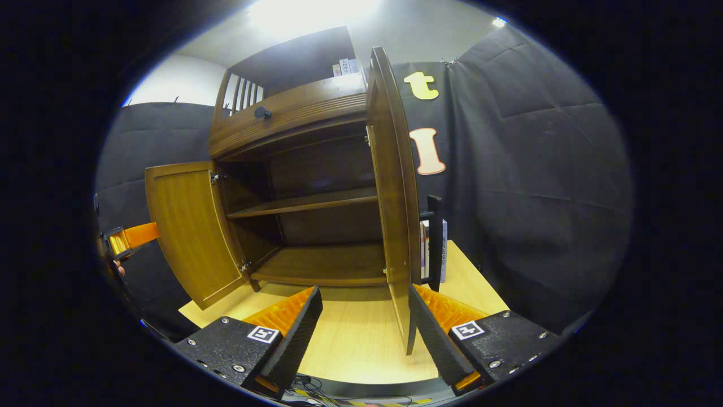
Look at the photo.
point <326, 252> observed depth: 30.2 inches
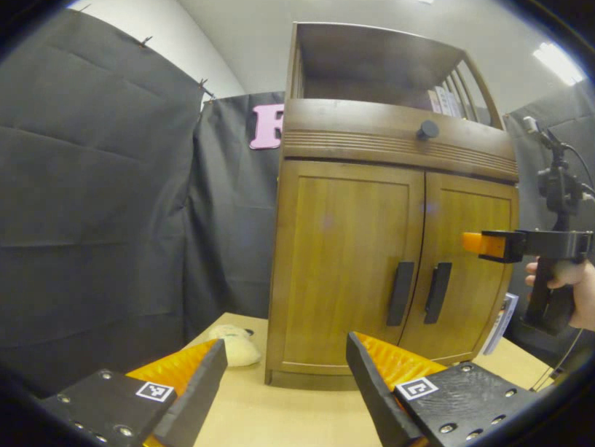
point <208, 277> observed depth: 47.1 inches
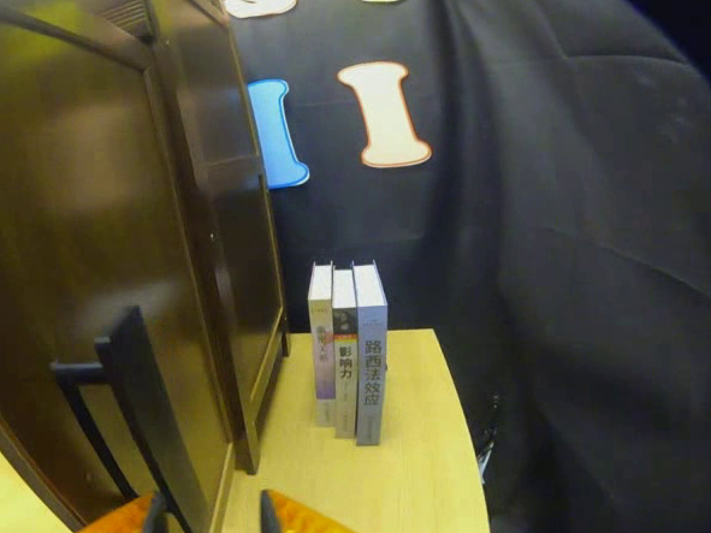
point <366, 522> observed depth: 13.6 inches
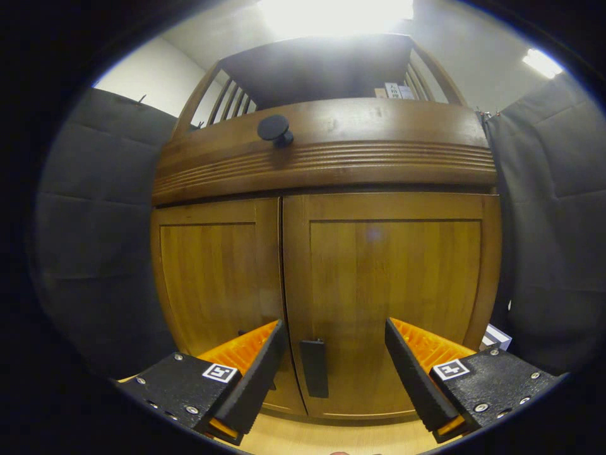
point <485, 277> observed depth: 6.5 inches
